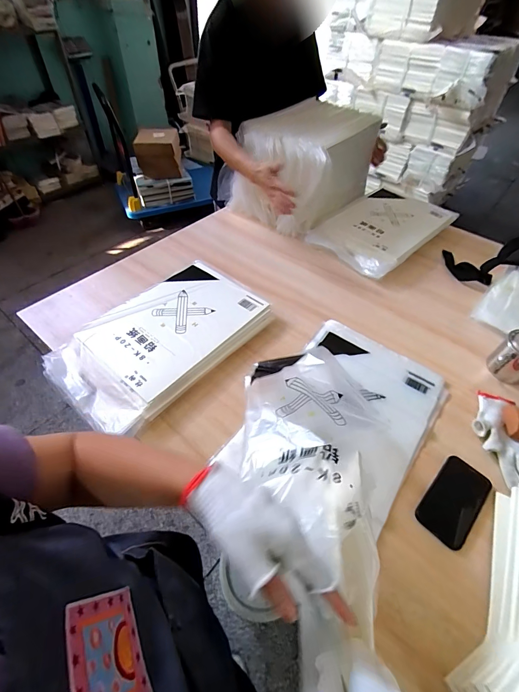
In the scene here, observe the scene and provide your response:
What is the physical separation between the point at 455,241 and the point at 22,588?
1.22 metres

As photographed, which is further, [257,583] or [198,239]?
[198,239]

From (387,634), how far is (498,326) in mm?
682

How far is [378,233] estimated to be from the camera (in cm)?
97.6

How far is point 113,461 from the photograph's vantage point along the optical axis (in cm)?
35.1

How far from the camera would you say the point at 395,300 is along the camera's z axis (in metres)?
0.88

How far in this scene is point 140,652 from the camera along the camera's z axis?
0.27 metres

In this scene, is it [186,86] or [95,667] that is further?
[186,86]

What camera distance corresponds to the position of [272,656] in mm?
1022

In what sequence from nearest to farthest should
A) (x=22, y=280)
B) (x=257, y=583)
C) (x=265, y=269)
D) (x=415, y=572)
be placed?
(x=257, y=583) → (x=415, y=572) → (x=265, y=269) → (x=22, y=280)

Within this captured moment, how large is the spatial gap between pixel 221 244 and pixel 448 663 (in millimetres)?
1031

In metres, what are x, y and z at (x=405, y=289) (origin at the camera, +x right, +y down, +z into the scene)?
(0.402, -0.158, 0.901)

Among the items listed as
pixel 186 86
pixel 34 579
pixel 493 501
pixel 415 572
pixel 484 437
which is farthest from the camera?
pixel 186 86

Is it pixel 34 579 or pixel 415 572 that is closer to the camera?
pixel 34 579

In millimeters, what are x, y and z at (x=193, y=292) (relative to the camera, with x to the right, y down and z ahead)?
(-167, -137, 820)

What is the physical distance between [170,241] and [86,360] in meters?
0.50

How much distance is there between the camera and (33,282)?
1.96 metres

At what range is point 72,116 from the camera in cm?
216.4

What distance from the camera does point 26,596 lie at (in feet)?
0.67

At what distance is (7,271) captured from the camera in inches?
78.50

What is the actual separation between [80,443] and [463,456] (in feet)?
2.07

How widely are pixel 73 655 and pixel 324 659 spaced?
0.725 ft

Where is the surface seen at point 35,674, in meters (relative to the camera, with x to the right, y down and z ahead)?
(-0.128, 0.187, 0.185)
